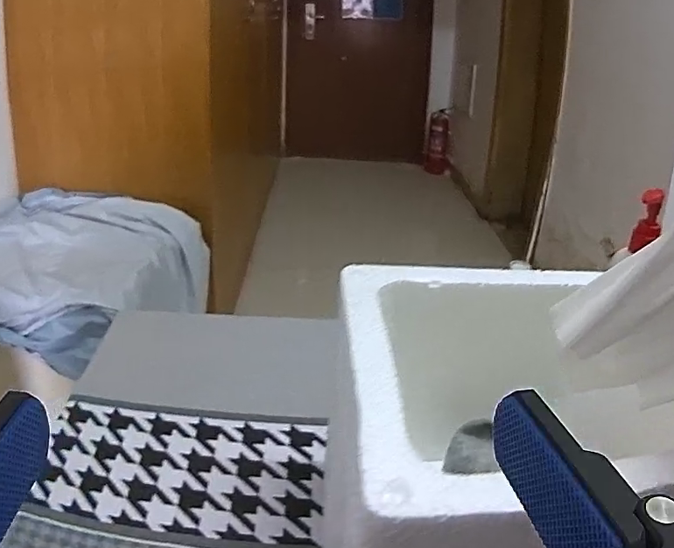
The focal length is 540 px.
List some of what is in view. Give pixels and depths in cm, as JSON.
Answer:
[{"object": "grey sock", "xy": [471, 446], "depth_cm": 29.7}, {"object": "white foam box", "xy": [431, 539], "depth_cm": 15.8}, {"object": "pale blue sheet", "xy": [73, 266], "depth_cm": 108.4}]

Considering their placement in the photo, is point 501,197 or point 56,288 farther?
point 501,197

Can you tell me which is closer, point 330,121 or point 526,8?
point 526,8

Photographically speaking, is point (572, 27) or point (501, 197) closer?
point (572, 27)

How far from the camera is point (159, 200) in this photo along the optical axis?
54.76 inches

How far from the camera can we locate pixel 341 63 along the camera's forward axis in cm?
358.2

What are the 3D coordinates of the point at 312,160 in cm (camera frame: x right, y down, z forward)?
(-16.7, -81.2, 382.0)

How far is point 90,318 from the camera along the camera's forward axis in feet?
3.23

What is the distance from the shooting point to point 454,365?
318 mm

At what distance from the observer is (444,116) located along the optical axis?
11.909 ft

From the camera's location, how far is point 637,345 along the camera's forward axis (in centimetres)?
19.0

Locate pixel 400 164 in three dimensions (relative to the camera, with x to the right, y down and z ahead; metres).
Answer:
(0.472, -0.794, 3.874)

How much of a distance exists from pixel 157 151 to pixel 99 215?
8.95 inches

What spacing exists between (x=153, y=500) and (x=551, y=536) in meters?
0.31

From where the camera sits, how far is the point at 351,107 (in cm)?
372.0

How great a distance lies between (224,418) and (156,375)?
84 millimetres

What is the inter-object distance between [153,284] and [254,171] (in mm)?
1253

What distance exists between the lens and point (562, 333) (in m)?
0.20
